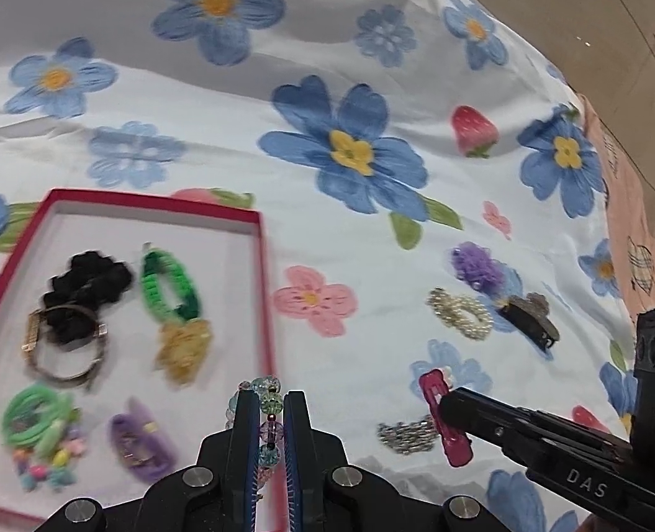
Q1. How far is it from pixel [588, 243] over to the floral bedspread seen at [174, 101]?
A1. 80.7 centimetres

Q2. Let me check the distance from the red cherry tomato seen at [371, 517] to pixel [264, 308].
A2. I can't spot any red cherry tomato.

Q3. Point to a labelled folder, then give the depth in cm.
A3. I can't tell, because I don't see any labelled folder.

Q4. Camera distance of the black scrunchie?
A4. 25.5 centimetres

